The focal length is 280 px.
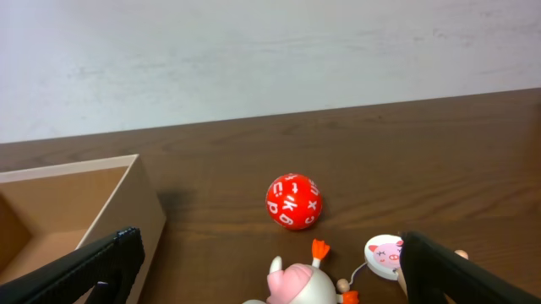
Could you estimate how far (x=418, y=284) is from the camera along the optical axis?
0.282ft

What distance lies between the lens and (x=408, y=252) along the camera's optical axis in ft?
0.30

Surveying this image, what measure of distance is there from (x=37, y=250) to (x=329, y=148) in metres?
0.43

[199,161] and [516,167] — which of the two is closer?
[516,167]

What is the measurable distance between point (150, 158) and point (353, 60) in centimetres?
44.2

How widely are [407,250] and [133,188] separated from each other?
27.1cm

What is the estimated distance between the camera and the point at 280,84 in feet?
1.90

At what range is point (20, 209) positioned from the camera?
0.33 m

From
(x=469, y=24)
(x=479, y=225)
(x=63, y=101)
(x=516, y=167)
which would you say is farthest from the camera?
(x=63, y=101)

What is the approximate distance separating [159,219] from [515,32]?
2.305 ft

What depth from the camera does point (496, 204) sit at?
0.31 metres

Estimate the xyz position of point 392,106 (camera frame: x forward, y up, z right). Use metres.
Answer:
(0.574, 0.093, 0.262)

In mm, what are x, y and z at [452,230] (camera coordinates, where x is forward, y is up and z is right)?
(289, -85, 196)

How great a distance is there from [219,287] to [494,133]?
47.5 centimetres

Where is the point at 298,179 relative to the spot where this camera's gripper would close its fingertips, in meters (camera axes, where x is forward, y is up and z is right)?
(0.201, 0.004, 0.033)

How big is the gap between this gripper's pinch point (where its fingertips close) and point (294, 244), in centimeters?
22.0

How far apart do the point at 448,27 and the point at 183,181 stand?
561 mm

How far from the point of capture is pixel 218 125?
1.968 feet

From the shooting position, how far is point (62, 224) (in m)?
0.35

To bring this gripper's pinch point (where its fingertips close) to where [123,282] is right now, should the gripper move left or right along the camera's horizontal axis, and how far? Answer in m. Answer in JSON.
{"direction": "left", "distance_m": 0.045}

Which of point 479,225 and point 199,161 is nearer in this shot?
point 479,225

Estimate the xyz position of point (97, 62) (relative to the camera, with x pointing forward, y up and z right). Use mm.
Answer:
(564, 184, -353)

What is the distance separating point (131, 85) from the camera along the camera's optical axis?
58.9 cm

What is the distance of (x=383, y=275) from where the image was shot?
0.25 metres

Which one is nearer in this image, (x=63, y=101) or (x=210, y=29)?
(x=210, y=29)

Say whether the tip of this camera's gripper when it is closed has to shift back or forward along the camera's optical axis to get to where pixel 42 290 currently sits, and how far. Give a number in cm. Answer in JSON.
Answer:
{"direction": "back", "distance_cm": 3.8}

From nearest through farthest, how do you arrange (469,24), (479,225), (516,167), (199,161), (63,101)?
1. (479,225)
2. (516,167)
3. (199,161)
4. (469,24)
5. (63,101)
